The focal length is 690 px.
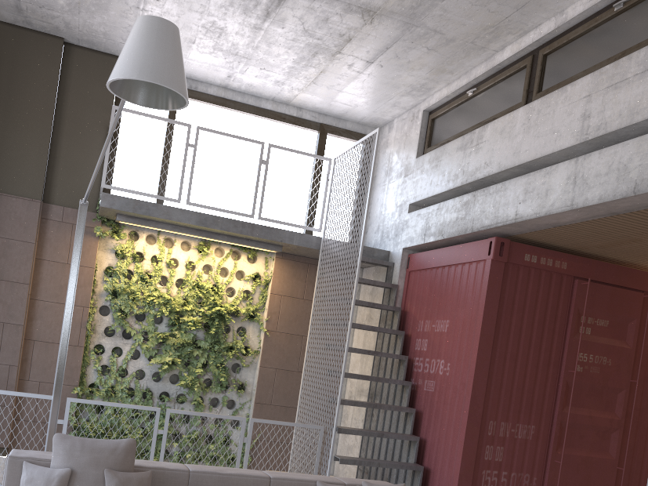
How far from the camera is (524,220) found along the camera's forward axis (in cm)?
648

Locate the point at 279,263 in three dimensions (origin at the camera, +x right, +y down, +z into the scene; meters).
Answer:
(-0.61, 0.29, 9.45)

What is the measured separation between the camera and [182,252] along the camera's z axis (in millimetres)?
9206

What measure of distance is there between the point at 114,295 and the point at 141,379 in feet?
3.82

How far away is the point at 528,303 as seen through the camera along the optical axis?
282 inches

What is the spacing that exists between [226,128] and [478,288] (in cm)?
428

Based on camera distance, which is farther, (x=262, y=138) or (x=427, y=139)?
(x=262, y=138)

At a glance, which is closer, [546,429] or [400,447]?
[546,429]

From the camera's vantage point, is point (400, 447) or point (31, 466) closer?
point (31, 466)

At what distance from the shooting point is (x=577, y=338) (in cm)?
727

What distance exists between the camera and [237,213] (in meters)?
8.49

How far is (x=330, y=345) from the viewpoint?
7730 millimetres

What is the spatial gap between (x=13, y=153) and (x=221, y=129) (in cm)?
264

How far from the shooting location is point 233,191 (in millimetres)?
9561

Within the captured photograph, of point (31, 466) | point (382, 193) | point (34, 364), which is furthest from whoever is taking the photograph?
point (382, 193)

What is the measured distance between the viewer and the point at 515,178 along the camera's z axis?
6.77 metres

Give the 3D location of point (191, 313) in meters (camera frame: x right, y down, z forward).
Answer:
(-1.76, 0.92, 9.10)

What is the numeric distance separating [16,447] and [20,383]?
31.1 inches

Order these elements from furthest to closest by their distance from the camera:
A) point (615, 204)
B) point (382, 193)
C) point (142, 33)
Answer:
point (382, 193) → point (615, 204) → point (142, 33)

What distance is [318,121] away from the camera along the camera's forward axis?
10059 mm

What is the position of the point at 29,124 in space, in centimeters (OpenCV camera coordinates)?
(-354, -140, 852)

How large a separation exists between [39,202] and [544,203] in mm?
5810

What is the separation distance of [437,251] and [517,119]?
179cm
